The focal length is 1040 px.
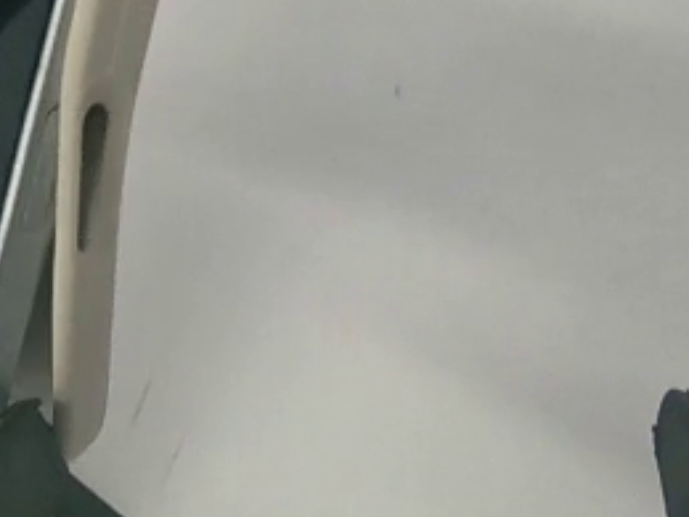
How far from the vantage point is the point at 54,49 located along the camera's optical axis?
125 mm

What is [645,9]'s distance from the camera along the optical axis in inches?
17.86

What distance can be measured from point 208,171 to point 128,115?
18.40 inches

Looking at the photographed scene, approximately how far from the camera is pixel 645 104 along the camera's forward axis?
1.453ft

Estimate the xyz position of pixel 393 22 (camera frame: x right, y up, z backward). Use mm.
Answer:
(25, 122, -540)

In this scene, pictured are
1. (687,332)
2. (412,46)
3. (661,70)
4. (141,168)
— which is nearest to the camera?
(687,332)

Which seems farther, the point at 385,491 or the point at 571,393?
the point at 385,491

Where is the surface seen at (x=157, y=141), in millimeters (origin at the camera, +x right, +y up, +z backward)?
(-112, 70, -628)

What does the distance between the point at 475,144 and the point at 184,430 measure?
0.724 feet

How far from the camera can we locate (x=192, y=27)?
2.083 ft

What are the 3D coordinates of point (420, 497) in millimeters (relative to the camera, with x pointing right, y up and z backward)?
(34, -108, -463)

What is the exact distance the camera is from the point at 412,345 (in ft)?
1.593

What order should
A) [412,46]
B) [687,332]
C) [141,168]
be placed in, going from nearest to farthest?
[687,332]
[412,46]
[141,168]

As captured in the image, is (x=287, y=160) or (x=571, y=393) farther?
(x=287, y=160)

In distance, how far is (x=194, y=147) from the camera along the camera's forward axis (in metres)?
0.608

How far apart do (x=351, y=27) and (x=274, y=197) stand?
9.9 centimetres

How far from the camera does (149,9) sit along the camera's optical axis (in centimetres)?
13.0

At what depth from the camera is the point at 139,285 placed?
23.97 inches

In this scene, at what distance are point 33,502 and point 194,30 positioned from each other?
526mm

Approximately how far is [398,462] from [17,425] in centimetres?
35.6

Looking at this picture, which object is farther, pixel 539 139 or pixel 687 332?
pixel 539 139

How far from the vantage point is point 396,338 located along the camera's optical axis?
492 millimetres

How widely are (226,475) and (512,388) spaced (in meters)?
0.169
